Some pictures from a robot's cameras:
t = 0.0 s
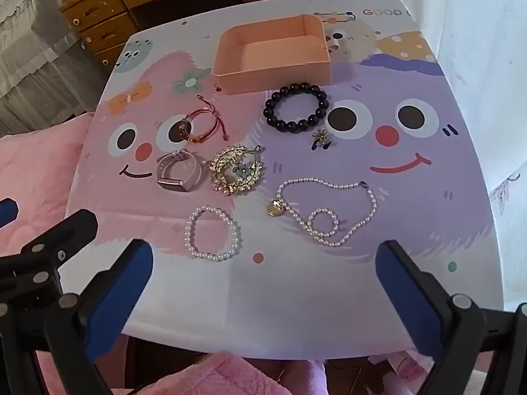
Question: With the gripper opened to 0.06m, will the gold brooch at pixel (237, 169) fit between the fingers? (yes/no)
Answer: No.

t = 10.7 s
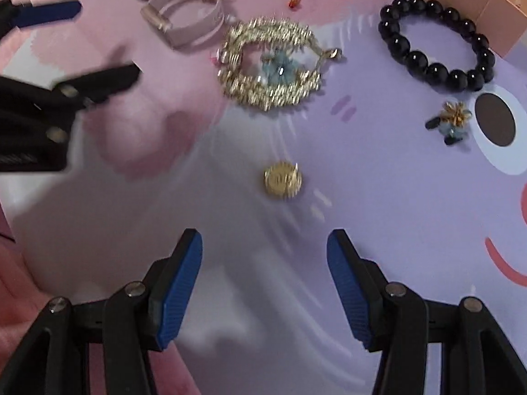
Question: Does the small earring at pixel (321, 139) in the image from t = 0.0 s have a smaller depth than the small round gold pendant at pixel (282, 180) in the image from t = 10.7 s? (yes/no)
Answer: No.

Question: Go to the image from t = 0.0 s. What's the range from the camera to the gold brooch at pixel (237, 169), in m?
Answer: 0.364m.

